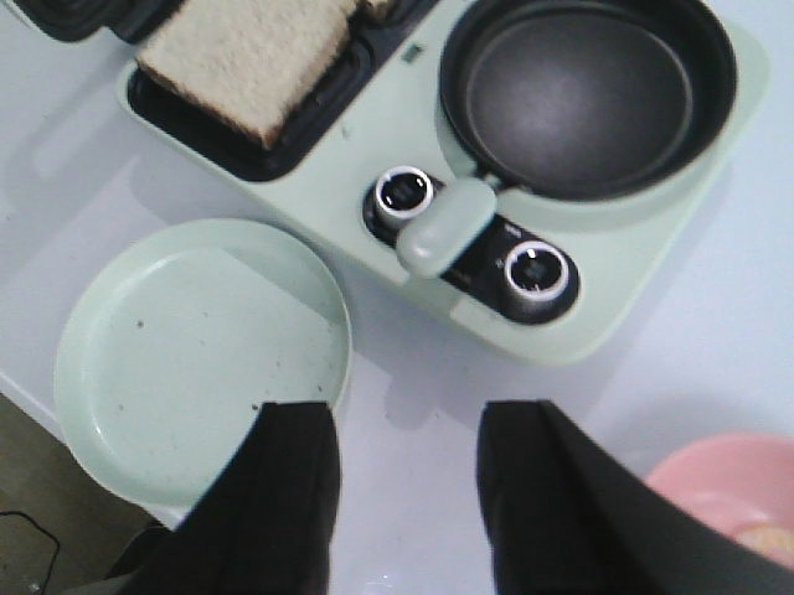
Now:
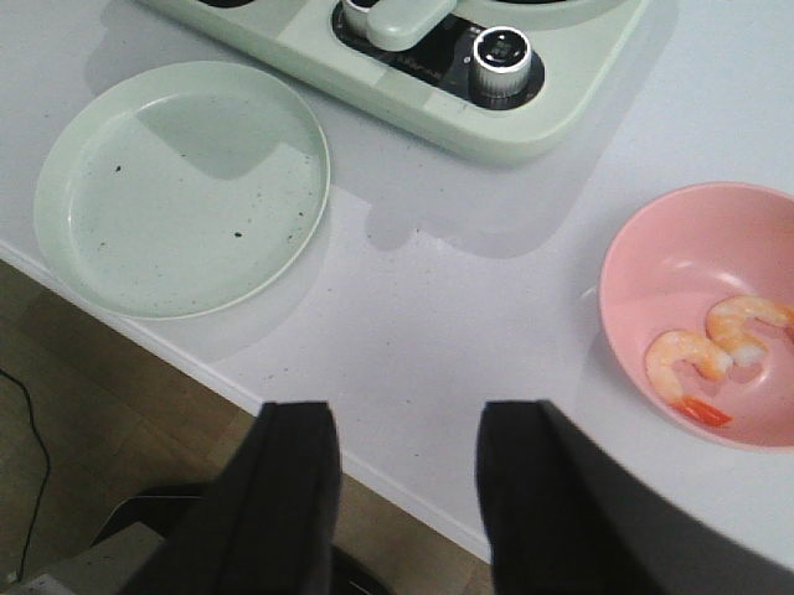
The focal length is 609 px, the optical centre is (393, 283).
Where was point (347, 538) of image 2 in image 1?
hidden
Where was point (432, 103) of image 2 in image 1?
[459, 311]
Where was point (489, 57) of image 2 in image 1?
[521, 279]
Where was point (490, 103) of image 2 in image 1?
[520, 317]
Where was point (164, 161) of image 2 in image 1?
[186, 318]
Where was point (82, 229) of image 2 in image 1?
[101, 389]
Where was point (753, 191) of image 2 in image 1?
[787, 448]
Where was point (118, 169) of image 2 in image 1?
[140, 324]
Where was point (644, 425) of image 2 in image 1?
out of view
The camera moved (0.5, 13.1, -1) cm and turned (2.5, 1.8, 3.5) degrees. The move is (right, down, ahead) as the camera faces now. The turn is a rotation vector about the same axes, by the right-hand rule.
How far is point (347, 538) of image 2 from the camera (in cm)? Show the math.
Same point in image 1: hidden, so can't triangulate
Depth ≈ 106.1 cm
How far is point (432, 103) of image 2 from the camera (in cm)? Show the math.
Same point in image 1: (459, 311)
Lens distortion: small
Corrected for the turn = (459, 311) rotated by (-2.5, -1.8, -3.5) degrees = (442, 334)
Parallax in y = 334 − 103 = 231 px
Pixels from centre = 334 − 283 = 51 px
Depth = (focal length × move down − pixels from centre × move ahead) ÷ parallax = (609 × 13.1 − 51 × (-1)) ÷ 231 = (7977.9 − (-51)) ÷ 231 = 8028.9 ÷ 231 = 34.8 cm
